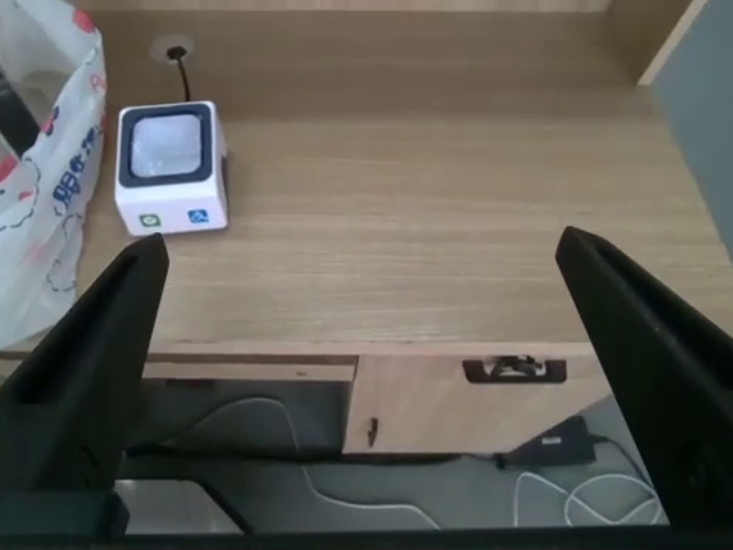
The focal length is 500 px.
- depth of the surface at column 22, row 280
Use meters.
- about 0.384 meters
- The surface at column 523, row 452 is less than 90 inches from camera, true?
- yep
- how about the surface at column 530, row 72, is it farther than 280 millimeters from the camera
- yep
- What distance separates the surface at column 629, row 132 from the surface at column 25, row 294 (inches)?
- about 25.1 inches
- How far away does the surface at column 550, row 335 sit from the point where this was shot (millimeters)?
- about 472 millimeters
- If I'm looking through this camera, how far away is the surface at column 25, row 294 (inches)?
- about 15.3 inches
